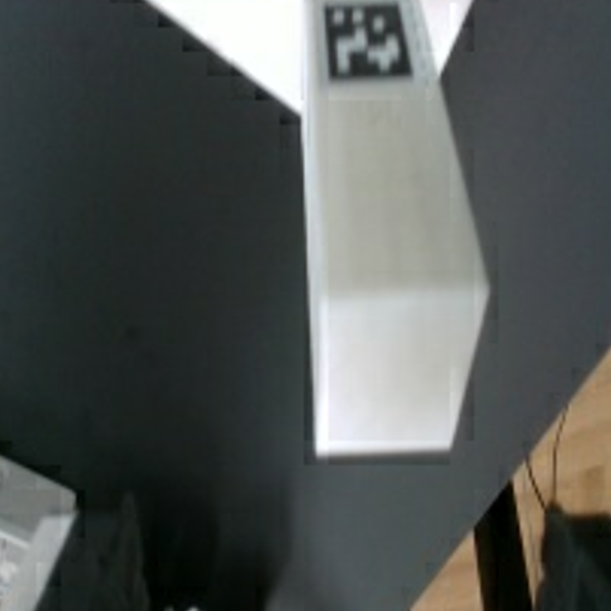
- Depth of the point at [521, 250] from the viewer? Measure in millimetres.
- It's 263 mm away.
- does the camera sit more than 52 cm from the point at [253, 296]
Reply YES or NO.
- NO
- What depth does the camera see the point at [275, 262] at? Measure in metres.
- The depth is 0.277 m.
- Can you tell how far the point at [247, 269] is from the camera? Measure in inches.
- 11.1 in or so.
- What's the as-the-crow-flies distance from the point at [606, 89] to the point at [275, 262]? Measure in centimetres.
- Roughly 17.2 cm in a straight line.
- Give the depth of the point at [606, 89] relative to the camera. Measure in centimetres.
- The depth is 22.2 cm.
